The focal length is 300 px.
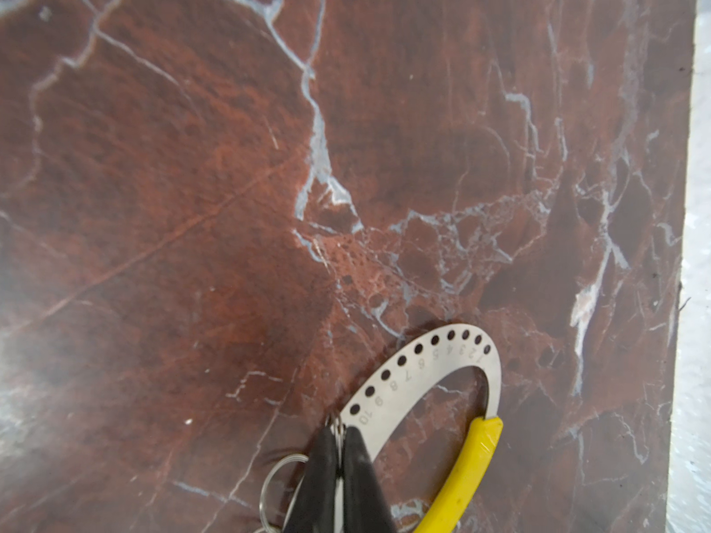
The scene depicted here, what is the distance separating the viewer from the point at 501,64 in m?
0.115

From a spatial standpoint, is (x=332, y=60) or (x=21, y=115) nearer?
(x=21, y=115)

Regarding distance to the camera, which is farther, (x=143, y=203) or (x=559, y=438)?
(x=559, y=438)

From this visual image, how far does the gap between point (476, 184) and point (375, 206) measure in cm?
4.6

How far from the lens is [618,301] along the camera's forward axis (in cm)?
19.0

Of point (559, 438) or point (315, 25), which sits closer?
point (315, 25)

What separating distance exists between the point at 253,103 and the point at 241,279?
0.149 feet

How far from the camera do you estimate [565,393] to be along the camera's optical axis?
0.597ft

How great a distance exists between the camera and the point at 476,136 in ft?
0.382

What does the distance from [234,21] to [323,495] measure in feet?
0.355

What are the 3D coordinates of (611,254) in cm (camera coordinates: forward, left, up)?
(17.5, -13.9, 0.6)

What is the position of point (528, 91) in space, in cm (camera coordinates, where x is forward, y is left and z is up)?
(12.4, -6.8, 6.5)

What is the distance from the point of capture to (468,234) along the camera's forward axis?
124 mm

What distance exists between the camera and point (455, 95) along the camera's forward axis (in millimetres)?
109

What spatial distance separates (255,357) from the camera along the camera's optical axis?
0.302ft

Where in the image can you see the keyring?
(421, 369)

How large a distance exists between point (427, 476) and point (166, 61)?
173 mm

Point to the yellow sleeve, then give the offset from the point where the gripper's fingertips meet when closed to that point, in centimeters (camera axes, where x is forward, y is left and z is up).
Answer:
(464, 470), offset (4.9, -5.8, -3.8)

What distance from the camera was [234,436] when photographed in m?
0.094

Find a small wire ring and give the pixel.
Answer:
[281, 480]
